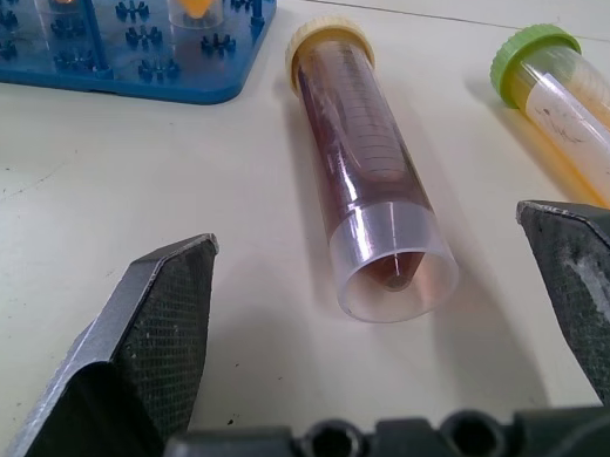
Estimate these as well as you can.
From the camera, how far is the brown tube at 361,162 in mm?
121 mm

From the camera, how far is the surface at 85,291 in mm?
113 mm

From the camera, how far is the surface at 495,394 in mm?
101 mm

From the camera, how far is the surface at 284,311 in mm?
113 mm

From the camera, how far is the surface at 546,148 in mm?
180 mm

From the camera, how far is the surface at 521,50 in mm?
181 mm

